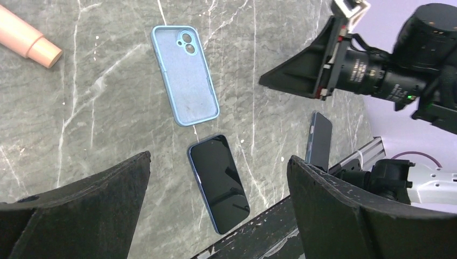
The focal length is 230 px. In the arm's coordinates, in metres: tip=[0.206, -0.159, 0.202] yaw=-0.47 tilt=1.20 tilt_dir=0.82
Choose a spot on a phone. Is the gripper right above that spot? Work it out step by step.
Phone: at (210, 154)
Where the gripper would land: (135, 169)
Gap right in the picture ≈ 0.106 m
Gap up in the picture ≈ 0.029 m
Picture right, in the arm's axes = (cos(yaw), sin(yaw)) = (cos(-0.47), sin(-0.47)) = (0.892, -0.453)
Picture up, in the arm's axes = (-sin(yaw), cos(yaw)) = (0.453, 0.892)
Move = gap right × picture right + gap up × picture up = 0.106 × (0.892, -0.453) + 0.029 × (0.453, 0.892) = (0.108, -0.022) m
Target = tip + move = (0.206, -0.159) + (0.108, -0.022) = (0.314, -0.181) m
Length of the move = √(0.108² + (-0.022)²) = 0.110 m
Lined up (within 0.02 m)? 0.110 ≥ 0.02, so no
